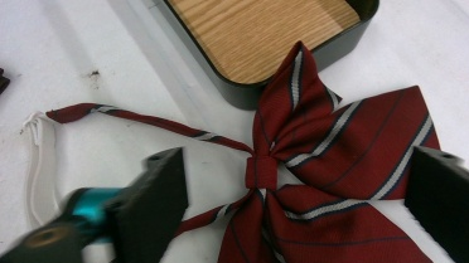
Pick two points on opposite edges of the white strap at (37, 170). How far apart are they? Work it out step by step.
True span ≈ 1.3 cm
Opposite edges: (29, 170), (54, 170)
Apparent span = 54 − 29 = 25 px
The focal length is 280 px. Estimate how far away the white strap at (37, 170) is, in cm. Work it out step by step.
Distance from the camera = focal length × true span ÷ apparent span = 280 × 1.3 ÷ 25 = 14.6 cm
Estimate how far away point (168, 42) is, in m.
0.169
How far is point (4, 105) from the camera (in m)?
0.155
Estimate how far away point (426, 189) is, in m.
0.085
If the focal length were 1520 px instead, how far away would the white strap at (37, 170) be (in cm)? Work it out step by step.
Distance from the camera = focal length × true span ÷ apparent span = 1520 × 1.3 ÷ 25 = 79.0 cm
